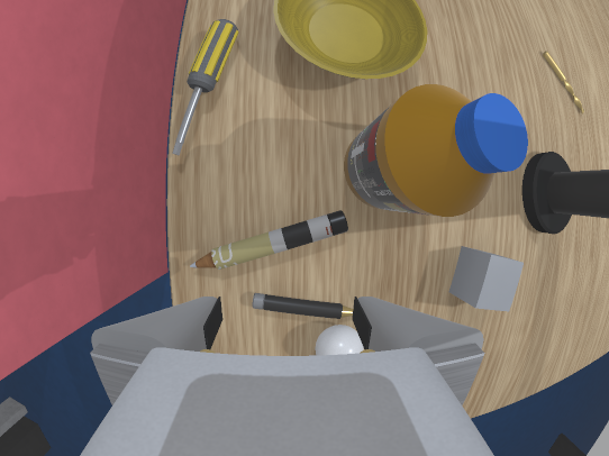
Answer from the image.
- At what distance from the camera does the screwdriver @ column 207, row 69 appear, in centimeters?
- 18.4 cm.
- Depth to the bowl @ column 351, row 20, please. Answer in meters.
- 0.205 m.
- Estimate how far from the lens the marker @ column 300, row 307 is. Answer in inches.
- 8.6 in.
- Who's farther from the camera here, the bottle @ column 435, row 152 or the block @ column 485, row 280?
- The block.
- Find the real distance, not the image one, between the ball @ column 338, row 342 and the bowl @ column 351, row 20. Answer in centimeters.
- 27.5 cm.
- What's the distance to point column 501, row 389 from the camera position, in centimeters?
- 26.2 cm.
